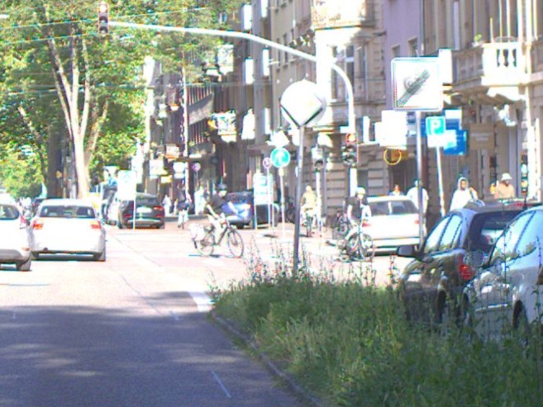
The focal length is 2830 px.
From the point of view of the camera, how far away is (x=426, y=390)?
55.1 feet

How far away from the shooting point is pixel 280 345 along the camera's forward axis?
2714 centimetres

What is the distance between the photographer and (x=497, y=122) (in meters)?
77.5

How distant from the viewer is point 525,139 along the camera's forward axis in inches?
2852

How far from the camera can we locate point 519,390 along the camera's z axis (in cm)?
1560

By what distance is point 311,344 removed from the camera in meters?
24.3

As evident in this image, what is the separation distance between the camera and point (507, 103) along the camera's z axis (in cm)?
7245

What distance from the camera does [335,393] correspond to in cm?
2106

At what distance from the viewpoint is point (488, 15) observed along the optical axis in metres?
78.2
